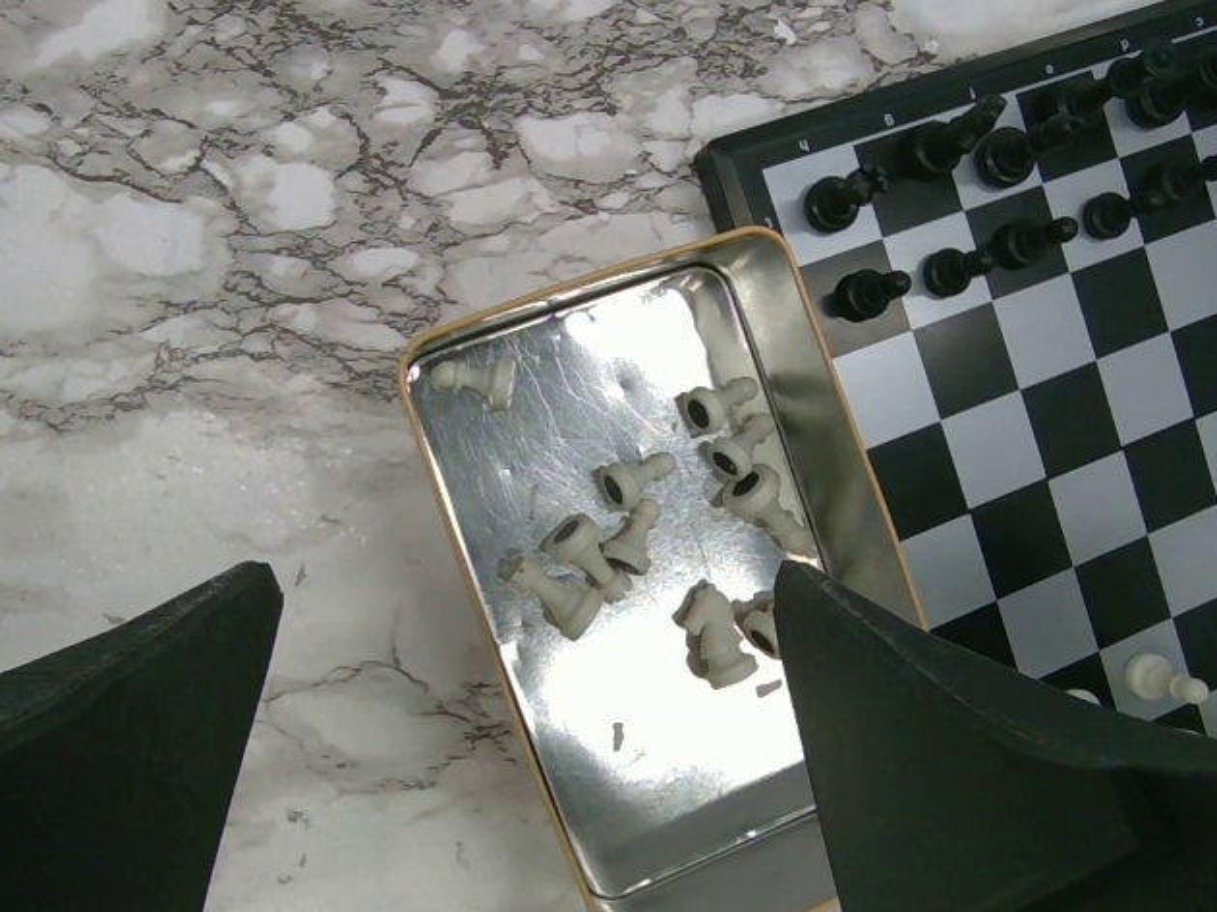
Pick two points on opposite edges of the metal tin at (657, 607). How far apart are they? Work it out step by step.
Actual size ~ 12.5 cm
Opposite edges: (501, 663), (890, 525)
Size in pixels = sqrt((890 - 501)**2 + (663 - 525)**2) = 413 px
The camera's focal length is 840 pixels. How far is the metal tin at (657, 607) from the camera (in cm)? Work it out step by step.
Depth = focal length * actual size / size in pixels = 840 * 12.5 / 413 = 25.4 cm
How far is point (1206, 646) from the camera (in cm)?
29.5
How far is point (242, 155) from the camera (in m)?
0.25
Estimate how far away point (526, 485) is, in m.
0.27
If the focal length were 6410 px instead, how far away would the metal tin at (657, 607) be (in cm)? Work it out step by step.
Depth = focal length * actual size / size in pixels = 6410 * 12.5 / 413 = 194.0 cm
